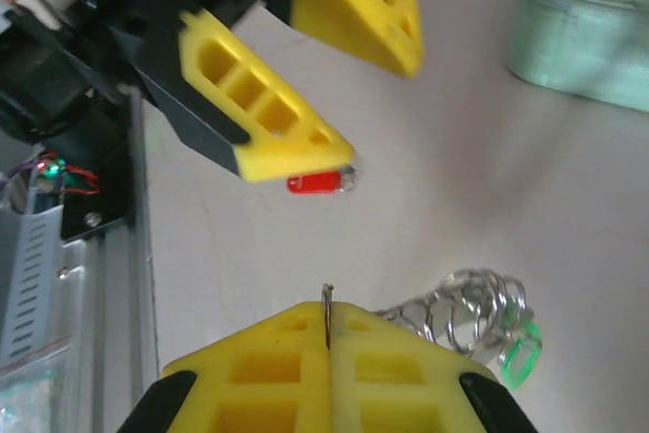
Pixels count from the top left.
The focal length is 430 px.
Query: The red key @ (315, 182) within 50 cm of the fingers' ends? Return a boolean.
Result: true
